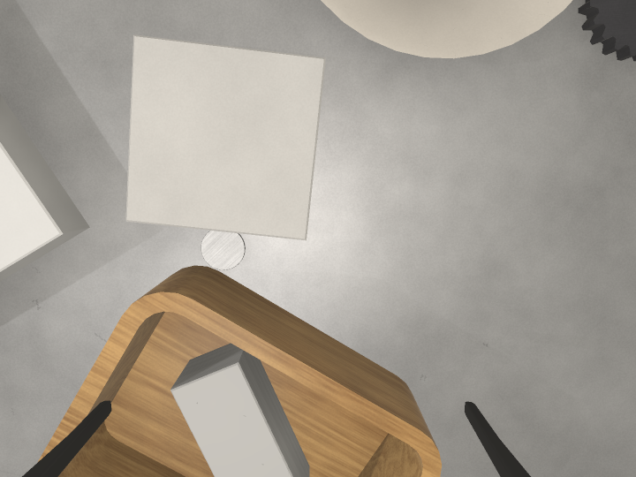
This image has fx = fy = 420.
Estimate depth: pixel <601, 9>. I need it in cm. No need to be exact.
19 centimetres.
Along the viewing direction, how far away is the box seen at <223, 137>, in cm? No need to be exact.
I'd estimate 18 centimetres.
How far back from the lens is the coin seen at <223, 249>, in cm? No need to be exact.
21 centimetres.
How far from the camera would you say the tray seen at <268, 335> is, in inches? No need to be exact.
7 inches.
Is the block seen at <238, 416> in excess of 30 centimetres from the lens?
No
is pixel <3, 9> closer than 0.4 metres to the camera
Yes
